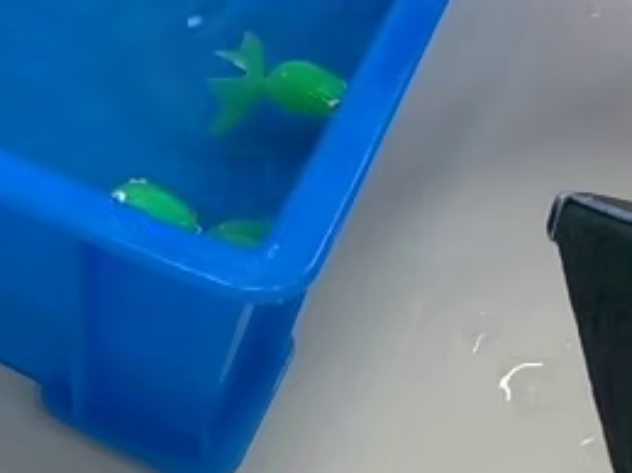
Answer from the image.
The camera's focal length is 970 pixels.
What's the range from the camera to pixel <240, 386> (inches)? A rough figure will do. 8 inches
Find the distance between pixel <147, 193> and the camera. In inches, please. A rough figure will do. 9 inches
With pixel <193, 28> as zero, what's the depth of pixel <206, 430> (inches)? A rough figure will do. -3 inches
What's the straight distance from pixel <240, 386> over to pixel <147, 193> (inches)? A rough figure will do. 2 inches
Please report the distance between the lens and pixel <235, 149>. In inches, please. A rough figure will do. 10 inches
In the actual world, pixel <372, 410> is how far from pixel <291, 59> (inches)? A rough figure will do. 4 inches
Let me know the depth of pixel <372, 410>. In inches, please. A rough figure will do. 9 inches
